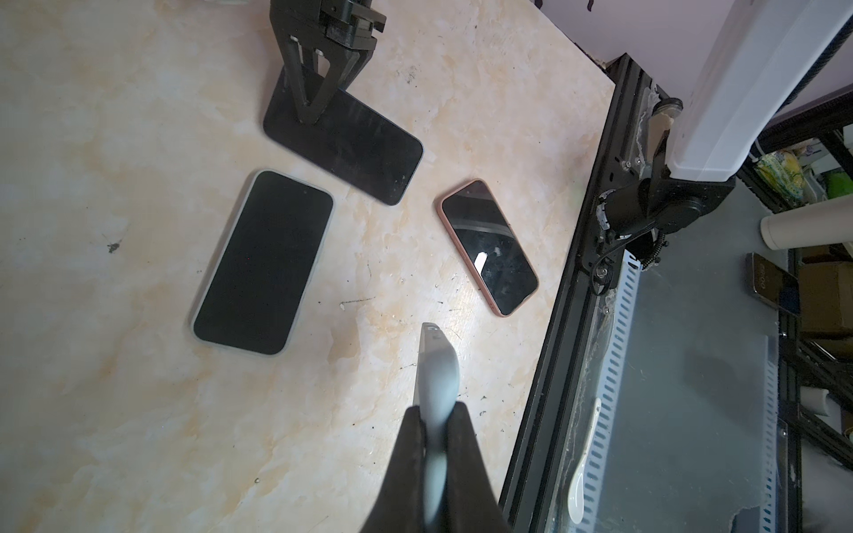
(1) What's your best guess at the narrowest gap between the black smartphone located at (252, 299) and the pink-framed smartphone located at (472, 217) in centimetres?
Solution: 11
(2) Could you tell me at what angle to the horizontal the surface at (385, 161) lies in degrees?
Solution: 1
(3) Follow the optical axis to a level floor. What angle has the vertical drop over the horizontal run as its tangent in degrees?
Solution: 67
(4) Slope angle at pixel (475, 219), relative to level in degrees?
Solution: 3
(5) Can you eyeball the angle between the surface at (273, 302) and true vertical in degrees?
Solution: 89
